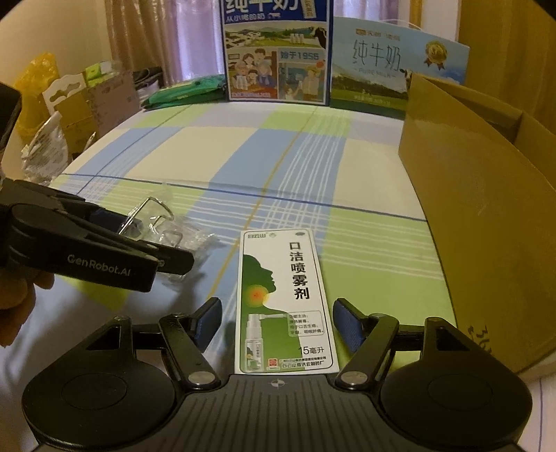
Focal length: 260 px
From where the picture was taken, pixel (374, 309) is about 18.2 centimetres away.
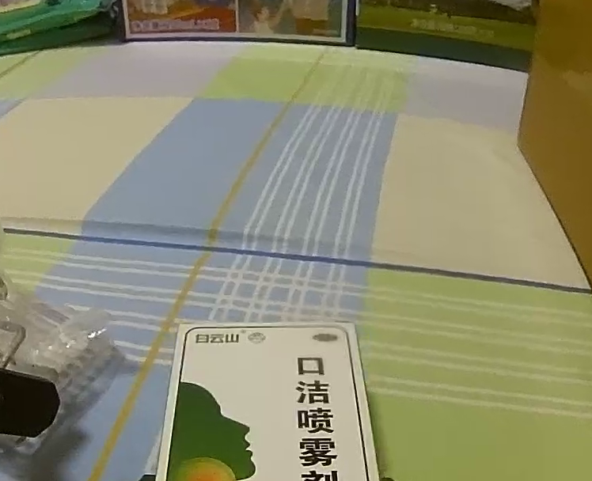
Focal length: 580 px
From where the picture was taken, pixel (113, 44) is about 55.0 centimetres away.
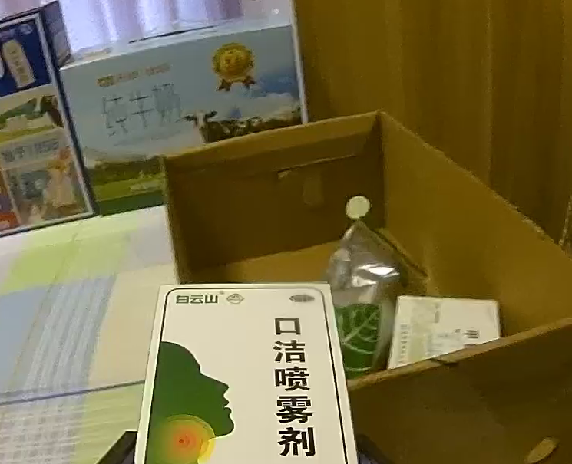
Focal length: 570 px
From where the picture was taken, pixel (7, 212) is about 69.4 centimetres away.
